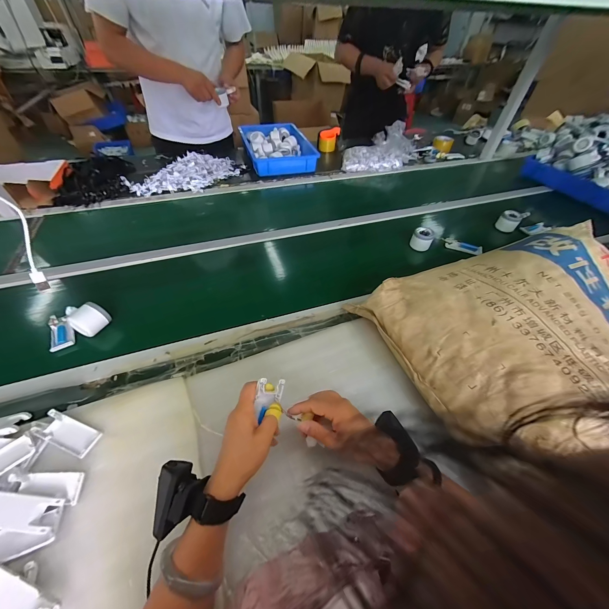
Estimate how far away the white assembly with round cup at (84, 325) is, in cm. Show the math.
Edge pixels: (50, 342), (111, 317)
Real span: about 14.1 cm
Apparent span = sqrt((111 - 50)^2 + (342 - 317)^2) = 66 px
Focal length: about 260 px
Depth = focal length * real span / apparent span = 260 * 14.1 / 66 = 55.5 cm
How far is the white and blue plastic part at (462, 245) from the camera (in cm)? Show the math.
Edge pixels: (442, 241), (482, 253)
Real span: about 13.1 cm
Apparent span = sqrt((482 - 442)^2 + (253 - 241)^2) = 42 px
Depth = focal length * real span / apparent span = 260 * 13.1 / 42 = 81.1 cm
